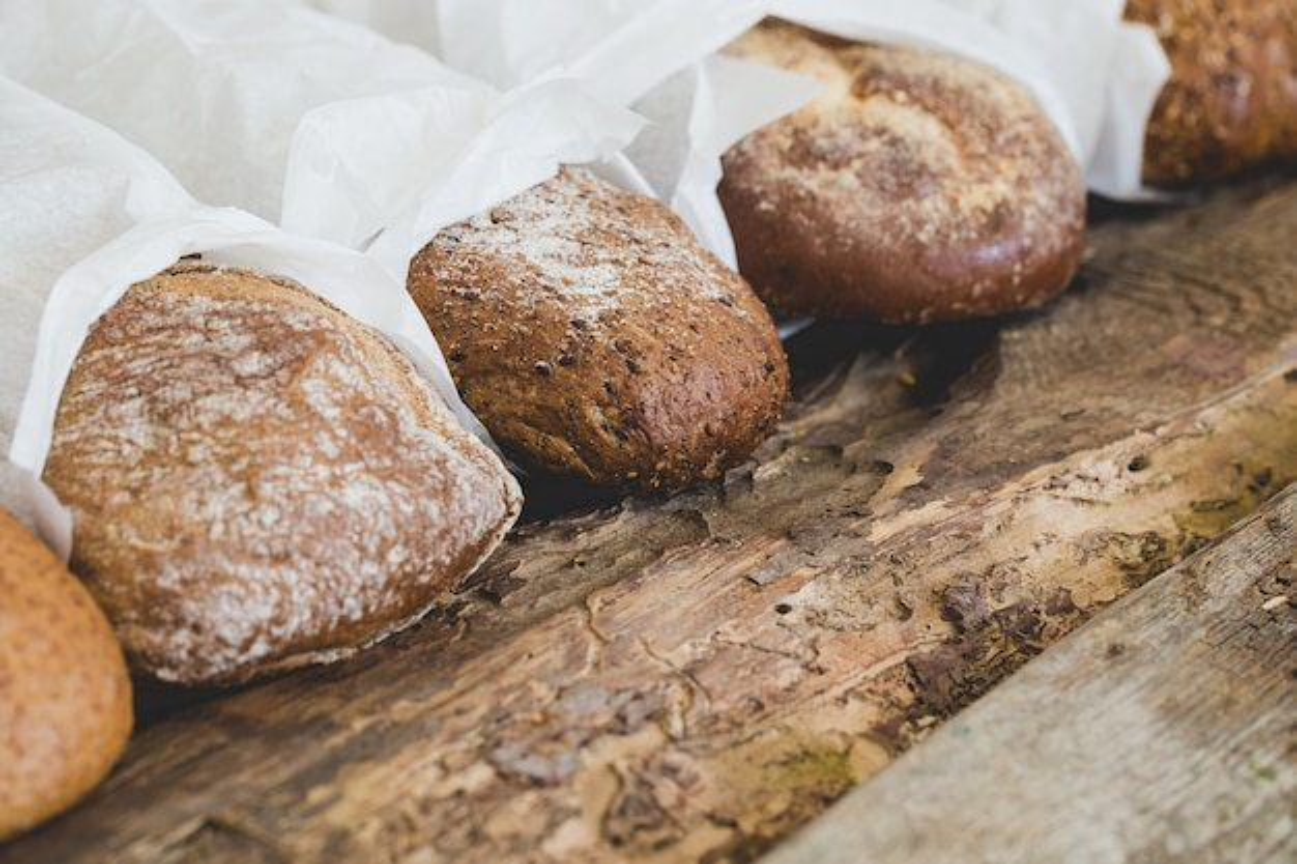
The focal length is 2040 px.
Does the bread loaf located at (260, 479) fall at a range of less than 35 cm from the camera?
No.
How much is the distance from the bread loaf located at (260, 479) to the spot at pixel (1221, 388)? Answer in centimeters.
Best guess: 38 cm.
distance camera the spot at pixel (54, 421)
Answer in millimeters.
Looks like 585 mm.
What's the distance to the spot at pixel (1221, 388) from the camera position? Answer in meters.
The spot at pixel (1221, 388) sits about 0.76 m away.
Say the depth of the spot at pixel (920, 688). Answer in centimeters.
I'd estimate 59 cm.
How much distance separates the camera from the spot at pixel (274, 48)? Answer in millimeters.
725 mm from the camera.
